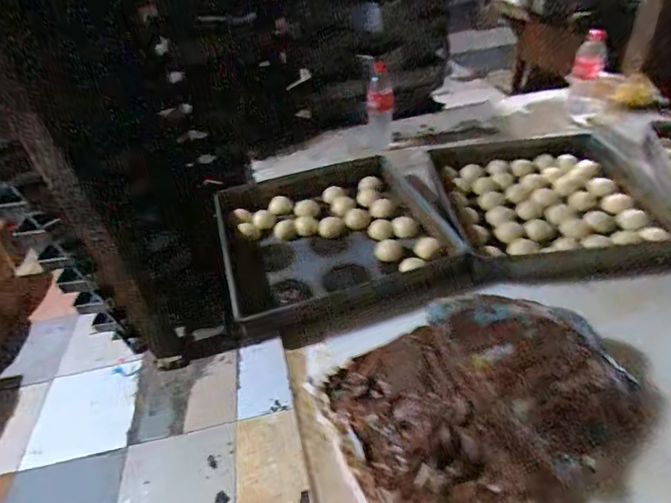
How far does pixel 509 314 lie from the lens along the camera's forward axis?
602 mm

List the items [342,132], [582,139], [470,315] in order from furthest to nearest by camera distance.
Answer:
[342,132]
[582,139]
[470,315]

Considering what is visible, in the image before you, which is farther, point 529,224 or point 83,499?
point 83,499

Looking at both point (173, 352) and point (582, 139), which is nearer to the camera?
point (582, 139)

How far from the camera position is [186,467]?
1558 millimetres

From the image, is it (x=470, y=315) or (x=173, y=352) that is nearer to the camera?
(x=470, y=315)

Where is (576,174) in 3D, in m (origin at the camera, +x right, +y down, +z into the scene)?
(0.559, -0.180, 0.975)

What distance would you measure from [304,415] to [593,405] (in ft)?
1.21

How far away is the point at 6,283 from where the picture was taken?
2184 mm

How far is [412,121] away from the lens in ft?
4.31

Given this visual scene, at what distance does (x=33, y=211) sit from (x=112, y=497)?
108.5 cm

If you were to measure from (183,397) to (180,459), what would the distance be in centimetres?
23.7

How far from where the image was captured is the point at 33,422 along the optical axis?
1807mm

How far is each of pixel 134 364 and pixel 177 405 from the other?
12.57 inches

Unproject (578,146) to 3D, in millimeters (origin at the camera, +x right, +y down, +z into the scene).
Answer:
(624, -270, 1079)

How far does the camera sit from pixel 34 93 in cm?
104.1

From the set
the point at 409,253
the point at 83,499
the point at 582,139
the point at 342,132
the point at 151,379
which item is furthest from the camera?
the point at 151,379

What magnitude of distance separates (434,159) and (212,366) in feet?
4.26

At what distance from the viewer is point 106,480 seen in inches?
61.64

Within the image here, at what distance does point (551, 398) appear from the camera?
51.4 cm

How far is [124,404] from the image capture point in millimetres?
1765

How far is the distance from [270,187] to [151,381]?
1.26 metres

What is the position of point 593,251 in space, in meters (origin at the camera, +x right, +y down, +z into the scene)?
(0.436, 0.000, 0.708)
